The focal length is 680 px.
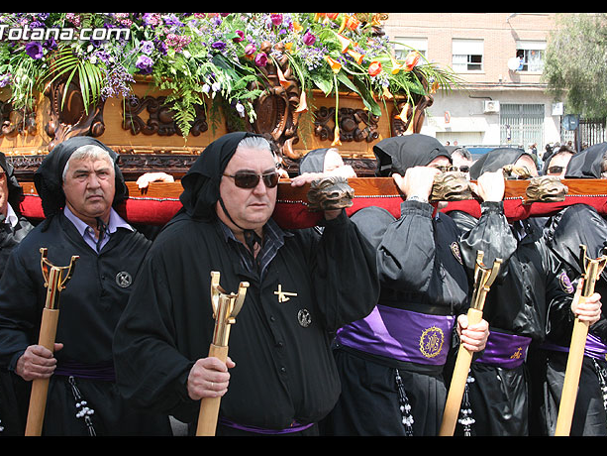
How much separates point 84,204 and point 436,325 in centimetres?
169

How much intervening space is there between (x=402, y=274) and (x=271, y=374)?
2.85ft

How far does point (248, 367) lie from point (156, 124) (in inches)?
75.3

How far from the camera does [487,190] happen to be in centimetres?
331

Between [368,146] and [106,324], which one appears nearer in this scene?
[106,324]

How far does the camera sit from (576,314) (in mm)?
3284

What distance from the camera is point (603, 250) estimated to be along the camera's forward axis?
3.54 metres

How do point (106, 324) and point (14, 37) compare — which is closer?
point (106, 324)

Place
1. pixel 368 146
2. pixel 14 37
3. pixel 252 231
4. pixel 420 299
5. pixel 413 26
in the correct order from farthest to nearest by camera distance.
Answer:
pixel 413 26
pixel 368 146
pixel 14 37
pixel 420 299
pixel 252 231

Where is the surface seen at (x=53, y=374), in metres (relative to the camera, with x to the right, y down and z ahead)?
(-1.07, 0.62, 2.93)

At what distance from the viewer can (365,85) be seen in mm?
4524

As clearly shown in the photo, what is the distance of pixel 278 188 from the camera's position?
2644mm

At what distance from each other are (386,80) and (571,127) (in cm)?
1817

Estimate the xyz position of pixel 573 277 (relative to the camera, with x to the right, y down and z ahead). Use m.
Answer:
(1.49, 0.27, 3.78)

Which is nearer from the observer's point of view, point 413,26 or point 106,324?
point 106,324

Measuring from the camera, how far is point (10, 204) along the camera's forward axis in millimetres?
3738

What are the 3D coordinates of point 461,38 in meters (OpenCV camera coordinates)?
(5.81, -6.96, 25.09)

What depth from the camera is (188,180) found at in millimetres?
2549

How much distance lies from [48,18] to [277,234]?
200cm

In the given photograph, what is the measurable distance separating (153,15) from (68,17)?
436mm

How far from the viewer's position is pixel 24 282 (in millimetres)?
2913

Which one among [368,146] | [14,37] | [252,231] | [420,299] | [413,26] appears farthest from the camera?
[413,26]

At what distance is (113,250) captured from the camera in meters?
3.07
